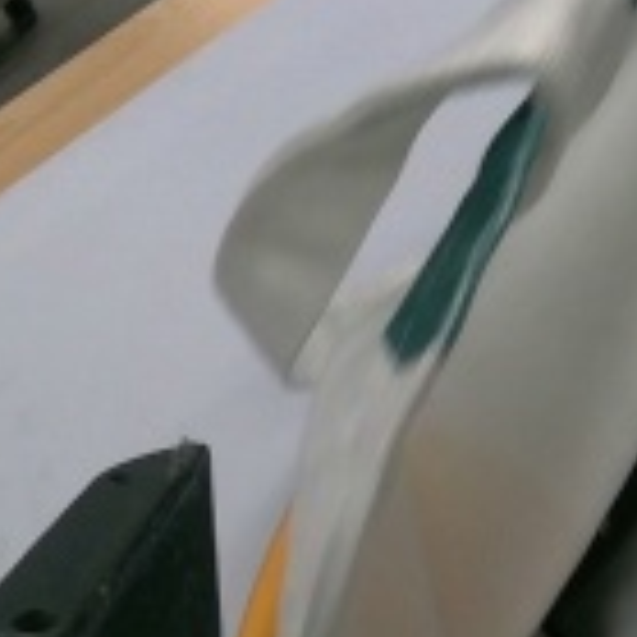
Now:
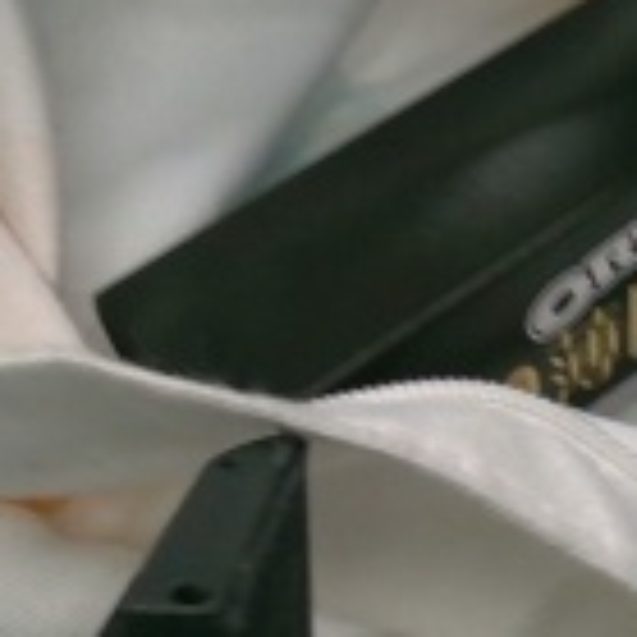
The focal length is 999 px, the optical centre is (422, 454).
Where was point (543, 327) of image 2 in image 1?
out of view
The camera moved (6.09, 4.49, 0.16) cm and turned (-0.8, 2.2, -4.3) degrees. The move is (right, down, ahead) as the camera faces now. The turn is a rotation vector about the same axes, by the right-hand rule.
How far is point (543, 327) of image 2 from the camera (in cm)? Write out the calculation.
Same point in image 1: out of view, so can't triangulate
Estimated depth ≈ 17.8 cm
